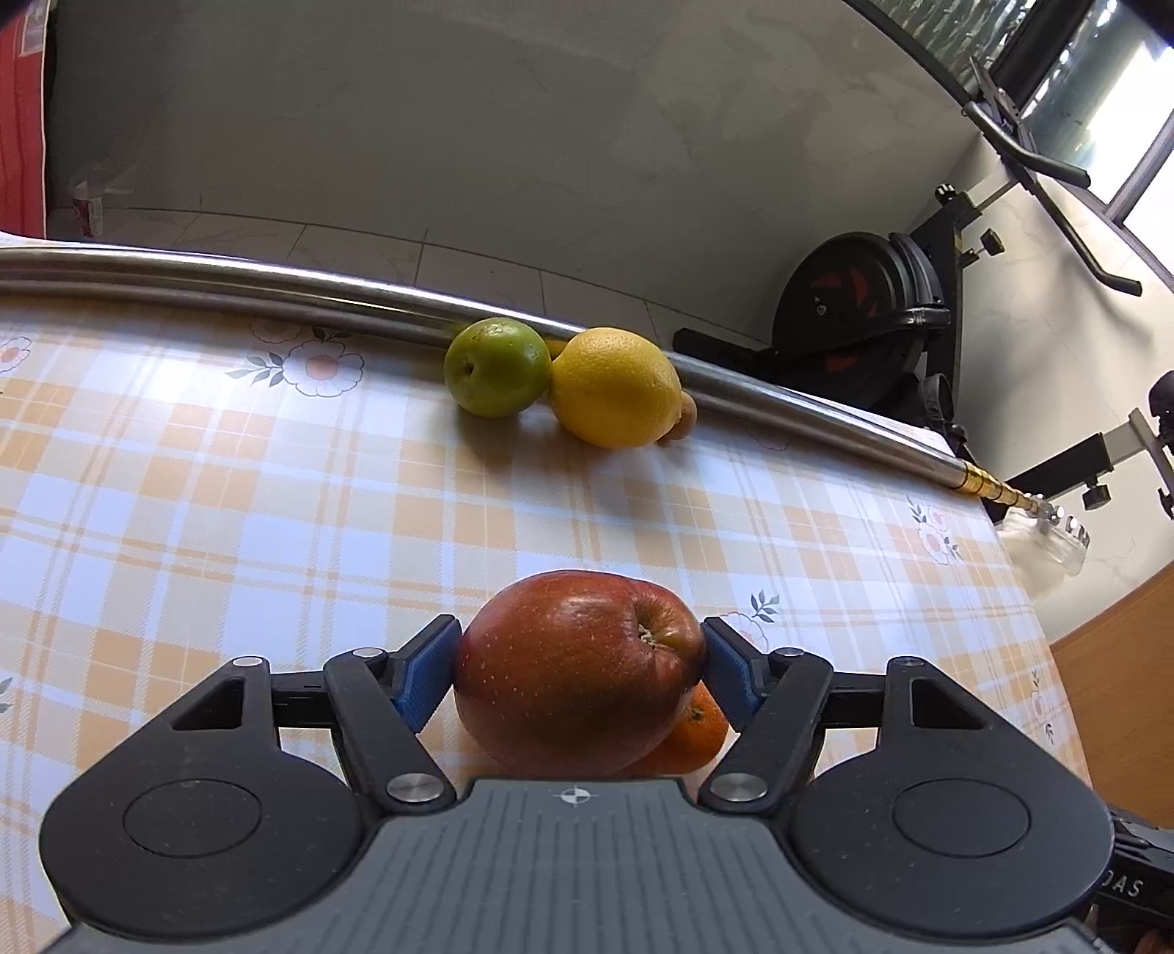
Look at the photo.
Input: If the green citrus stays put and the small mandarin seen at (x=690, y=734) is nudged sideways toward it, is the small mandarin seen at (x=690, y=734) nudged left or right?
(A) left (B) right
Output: (A)
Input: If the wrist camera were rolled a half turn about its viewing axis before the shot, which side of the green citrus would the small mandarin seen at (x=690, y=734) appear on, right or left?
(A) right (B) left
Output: (B)
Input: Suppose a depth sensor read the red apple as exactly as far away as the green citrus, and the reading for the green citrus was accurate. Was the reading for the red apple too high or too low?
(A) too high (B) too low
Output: (A)
